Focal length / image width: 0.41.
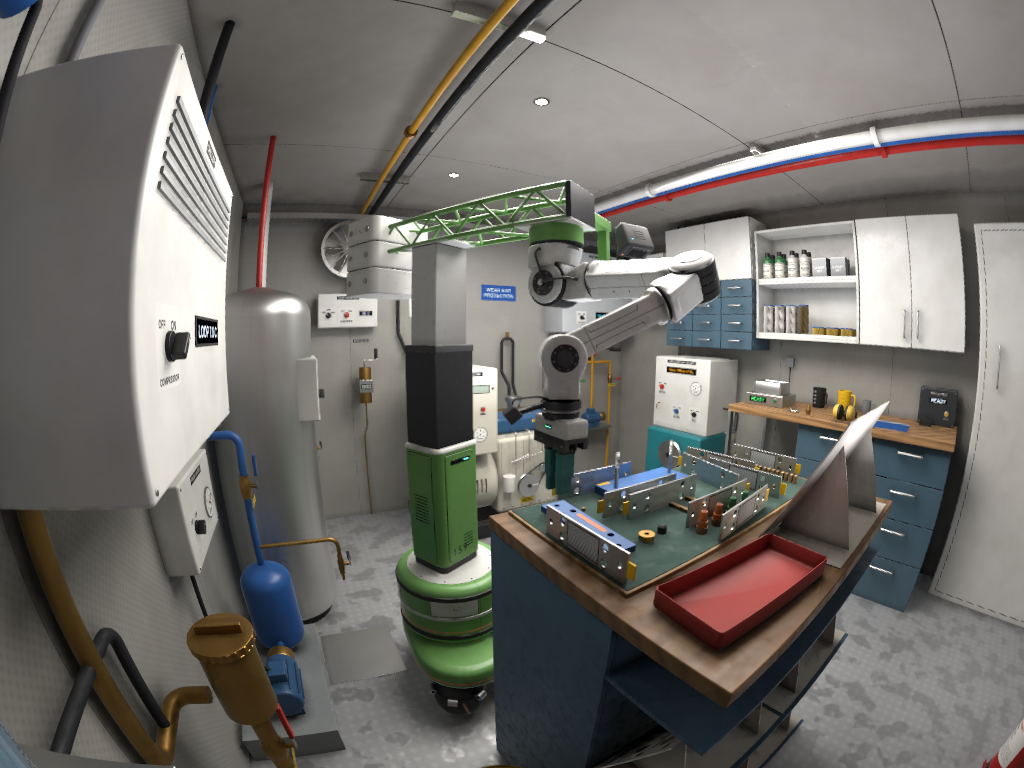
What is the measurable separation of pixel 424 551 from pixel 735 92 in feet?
6.424

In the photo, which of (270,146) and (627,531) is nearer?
(627,531)

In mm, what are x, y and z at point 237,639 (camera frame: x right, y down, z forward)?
(-489, 456, 537)

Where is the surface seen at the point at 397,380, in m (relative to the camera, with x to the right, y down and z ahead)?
(-0.801, -0.024, 2.861)

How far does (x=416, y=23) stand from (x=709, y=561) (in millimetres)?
1496

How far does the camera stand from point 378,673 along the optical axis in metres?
1.310

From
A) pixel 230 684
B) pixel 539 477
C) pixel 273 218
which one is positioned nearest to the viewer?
pixel 230 684

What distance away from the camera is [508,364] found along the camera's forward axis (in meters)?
3.274

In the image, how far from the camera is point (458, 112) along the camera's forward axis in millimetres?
1435

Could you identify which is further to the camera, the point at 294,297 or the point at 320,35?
the point at 294,297

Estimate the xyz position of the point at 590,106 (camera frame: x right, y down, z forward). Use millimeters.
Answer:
(306, -1082, 1370)

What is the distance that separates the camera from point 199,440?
50.9 centimetres

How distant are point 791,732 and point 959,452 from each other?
1.787m

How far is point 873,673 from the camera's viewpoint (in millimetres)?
953

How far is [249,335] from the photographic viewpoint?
4.331 feet

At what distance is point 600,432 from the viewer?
3817mm

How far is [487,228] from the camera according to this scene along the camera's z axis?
3.496 feet

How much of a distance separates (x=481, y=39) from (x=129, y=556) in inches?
58.96

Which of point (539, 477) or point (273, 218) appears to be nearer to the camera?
point (273, 218)

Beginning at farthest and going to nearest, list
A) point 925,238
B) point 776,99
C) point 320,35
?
point 925,238 > point 776,99 > point 320,35

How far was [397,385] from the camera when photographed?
2865 millimetres

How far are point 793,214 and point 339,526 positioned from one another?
12.275 ft

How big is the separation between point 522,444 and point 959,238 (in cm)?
289.6
